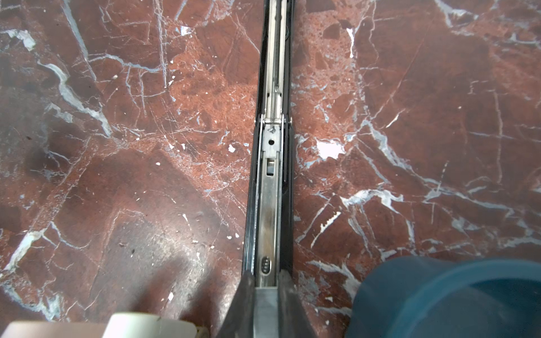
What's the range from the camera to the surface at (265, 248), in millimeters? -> Approximately 111 millimeters.
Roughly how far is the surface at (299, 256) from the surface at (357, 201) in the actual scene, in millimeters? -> About 56 millimeters, straight-line.
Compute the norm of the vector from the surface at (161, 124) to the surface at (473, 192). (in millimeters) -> About 246 millimeters, straight-line.
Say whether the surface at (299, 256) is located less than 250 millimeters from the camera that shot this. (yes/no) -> Yes.
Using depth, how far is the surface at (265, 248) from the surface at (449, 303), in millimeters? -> The distance is about 121 millimeters.
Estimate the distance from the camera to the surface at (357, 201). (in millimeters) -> Estimated at 139 millimeters.
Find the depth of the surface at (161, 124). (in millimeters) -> That's 170 millimeters.
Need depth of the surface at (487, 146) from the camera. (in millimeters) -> I'd estimate 136 millimeters.
